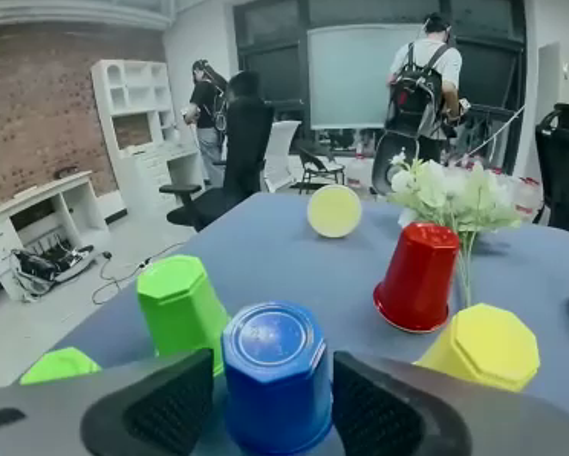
Q1. How far away from the viewer does the blue cup at (277, 380) sit? Reply in plain English.
A1. Its depth is about 77 mm.

Q2. Which one is farther, camera-wise: the red cup at (419, 276) or the green cup at (182, 305)? Reply in plain English.
A2. I'd go with the red cup.

Q3. Could you check which is nearer to the camera, the spot at pixel (164, 110) or the spot at pixel (338, 397)? Reply in plain English.
A3. The spot at pixel (338, 397) is closer.

Q4. How much is the distance from the green cup at (182, 305) to the spot at pixel (302, 239)? Reply in plain English.
A4. ~221 mm

Q5. Tell me the distance from the camera to the spot at pixel (302, 239). Reply in plain English.
A5. Somewhere near 331 mm.

Q6. Give the depth of the spot at pixel (343, 39) relative to the camera. Reply in plain English.
A6. The depth is 2381 mm.

Q7. Of the two, the spot at pixel (120, 193) and the spot at pixel (61, 210), which one is farther back? Reply in plain English.
A7. The spot at pixel (120, 193) is more distant.

Q8. From where this photo was taken, how far away is the spot at pixel (291, 426)? Reply in plain English.
A8. 87 mm or so.

